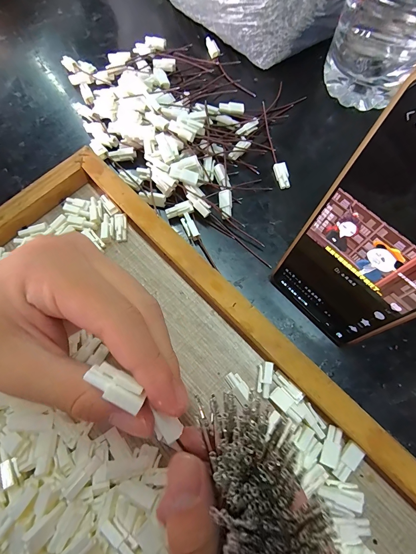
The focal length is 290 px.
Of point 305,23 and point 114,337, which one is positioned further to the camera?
point 305,23

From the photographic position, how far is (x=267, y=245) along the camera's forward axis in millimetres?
256

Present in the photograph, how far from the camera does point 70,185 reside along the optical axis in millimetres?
270

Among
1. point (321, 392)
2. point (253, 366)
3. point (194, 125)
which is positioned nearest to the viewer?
point (321, 392)

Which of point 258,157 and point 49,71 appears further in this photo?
point 49,71

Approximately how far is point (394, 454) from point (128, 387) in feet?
0.587

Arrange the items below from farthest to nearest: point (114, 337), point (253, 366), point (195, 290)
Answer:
point (195, 290) > point (253, 366) > point (114, 337)

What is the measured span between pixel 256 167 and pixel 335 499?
27.0 cm

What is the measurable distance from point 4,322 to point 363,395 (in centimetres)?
23.4

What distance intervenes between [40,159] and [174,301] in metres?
0.220

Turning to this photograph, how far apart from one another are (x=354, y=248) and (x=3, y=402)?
0.250 meters

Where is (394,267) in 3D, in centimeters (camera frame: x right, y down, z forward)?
(9.7, -0.5, 14.9)

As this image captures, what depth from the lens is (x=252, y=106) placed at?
11.89 inches

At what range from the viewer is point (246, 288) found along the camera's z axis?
24.2cm

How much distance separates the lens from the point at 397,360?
22.1 centimetres

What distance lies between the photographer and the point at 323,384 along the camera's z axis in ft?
0.643

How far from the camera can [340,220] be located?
0.156m

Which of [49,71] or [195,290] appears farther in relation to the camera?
[49,71]

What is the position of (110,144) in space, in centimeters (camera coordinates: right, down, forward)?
(-10.0, -13.7, 29.4)

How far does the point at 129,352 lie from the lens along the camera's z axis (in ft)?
0.370

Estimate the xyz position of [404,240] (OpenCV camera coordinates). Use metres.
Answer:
(0.094, -0.018, 0.137)

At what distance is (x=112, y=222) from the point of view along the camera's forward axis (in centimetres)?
25.9

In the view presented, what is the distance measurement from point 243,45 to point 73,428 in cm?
40.6
